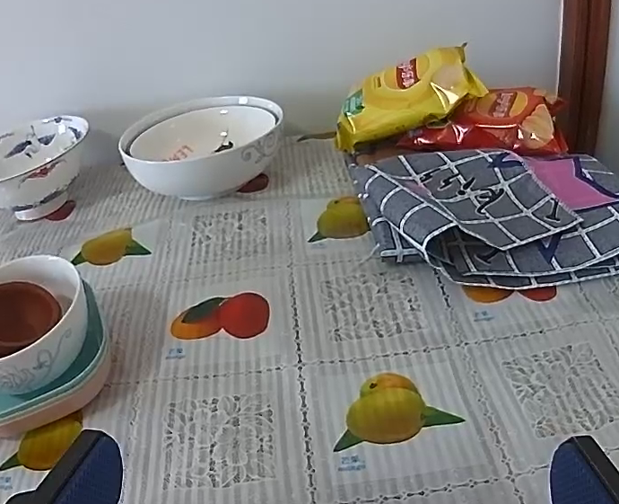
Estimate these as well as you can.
Less than 0.19 m between the lens and the point at (518, 269)?
=> No.
From where the camera is, is the point at (285, 488) the more distant one compared to the point at (76, 65)?
=> No.
Depth to the point at (52, 378), please.
=> About 0.362 m.
What's the camera's distance to the point at (483, 57)?
=> About 0.738 m.
The point at (40, 177) or the point at (184, 448): which one is farther away from the camera?
=> The point at (40, 177).
In the actual world, the point at (184, 448) is how far from the point at (483, 57)?
=> About 0.659 m.
What is the true 3D distance from the point at (40, 177) to the point at (76, 65)?
=> About 0.197 m.
